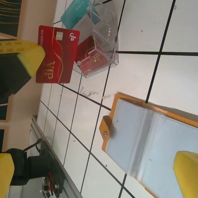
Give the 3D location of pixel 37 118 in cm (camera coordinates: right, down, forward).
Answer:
(-26.9, 8.5, 68.8)

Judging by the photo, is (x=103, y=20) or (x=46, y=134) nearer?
(x=103, y=20)

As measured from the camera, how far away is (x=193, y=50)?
0.600 feet

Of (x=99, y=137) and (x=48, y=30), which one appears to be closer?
(x=48, y=30)

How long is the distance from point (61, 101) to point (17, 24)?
0.387 meters

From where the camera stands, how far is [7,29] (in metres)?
0.594

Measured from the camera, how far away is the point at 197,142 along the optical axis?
163 mm

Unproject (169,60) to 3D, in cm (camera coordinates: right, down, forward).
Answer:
(8.7, -4.7, 20.5)

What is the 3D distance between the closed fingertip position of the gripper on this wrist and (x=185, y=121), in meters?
0.129

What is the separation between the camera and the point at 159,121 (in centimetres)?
19.9

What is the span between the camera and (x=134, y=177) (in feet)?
0.712

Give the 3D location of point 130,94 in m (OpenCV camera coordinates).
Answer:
(0.047, -0.007, 0.253)

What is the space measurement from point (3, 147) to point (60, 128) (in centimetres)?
42.2

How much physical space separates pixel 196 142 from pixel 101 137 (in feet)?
0.552

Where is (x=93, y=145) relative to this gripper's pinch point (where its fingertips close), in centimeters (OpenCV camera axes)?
(-0.9, 5.6, 22.8)

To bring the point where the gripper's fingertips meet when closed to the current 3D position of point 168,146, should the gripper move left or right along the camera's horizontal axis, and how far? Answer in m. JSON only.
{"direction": "right", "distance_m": 0.081}

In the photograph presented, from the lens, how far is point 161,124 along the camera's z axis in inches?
7.74

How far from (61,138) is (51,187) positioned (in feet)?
0.451

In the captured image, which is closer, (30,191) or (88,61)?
(88,61)

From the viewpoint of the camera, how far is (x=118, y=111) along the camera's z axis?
10.11 inches

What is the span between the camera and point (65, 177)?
40.3cm

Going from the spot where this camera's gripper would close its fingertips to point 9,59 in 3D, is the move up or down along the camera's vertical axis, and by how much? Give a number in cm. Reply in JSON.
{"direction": "up", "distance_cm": 8.1}

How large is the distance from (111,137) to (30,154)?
1.806 feet

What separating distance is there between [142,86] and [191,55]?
0.071m

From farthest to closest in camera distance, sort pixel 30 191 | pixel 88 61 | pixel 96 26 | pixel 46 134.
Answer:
pixel 30 191 > pixel 46 134 > pixel 88 61 > pixel 96 26

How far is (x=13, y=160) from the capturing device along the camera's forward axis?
1.333 feet

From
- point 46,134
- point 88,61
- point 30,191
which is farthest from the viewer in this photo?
point 30,191
